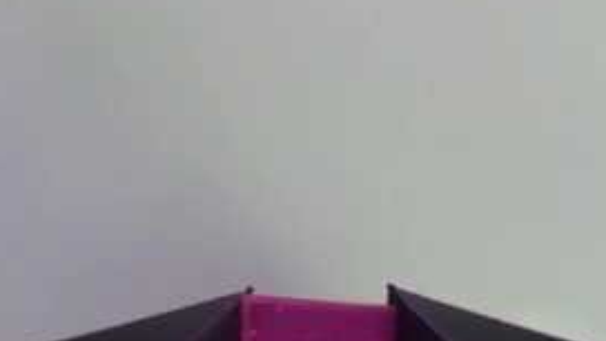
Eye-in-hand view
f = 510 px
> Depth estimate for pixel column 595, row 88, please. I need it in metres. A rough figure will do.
approx. 0.18 m
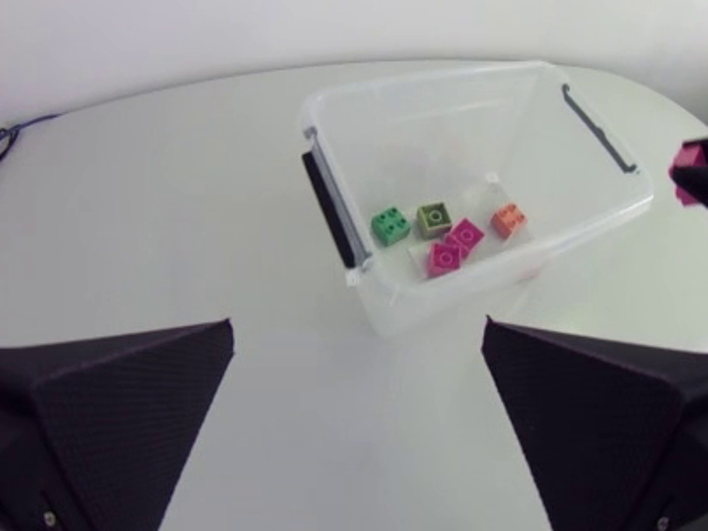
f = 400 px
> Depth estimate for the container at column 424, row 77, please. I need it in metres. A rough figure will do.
approx. 0.32 m
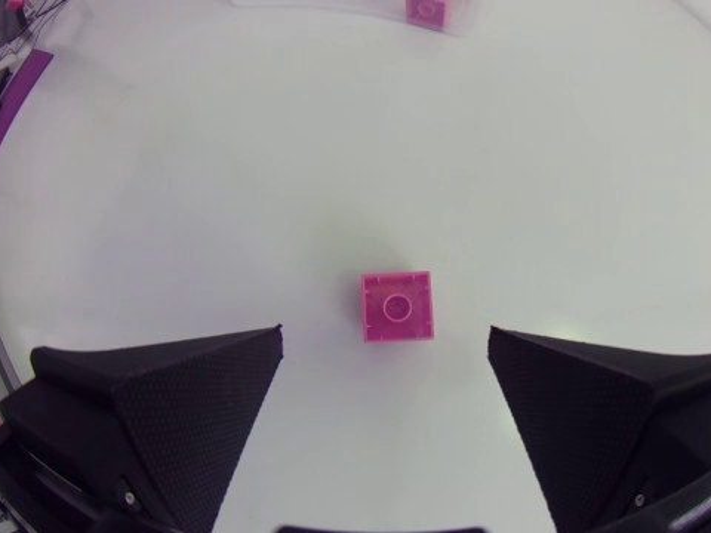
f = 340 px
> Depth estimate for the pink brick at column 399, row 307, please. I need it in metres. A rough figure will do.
approx. 0.15 m
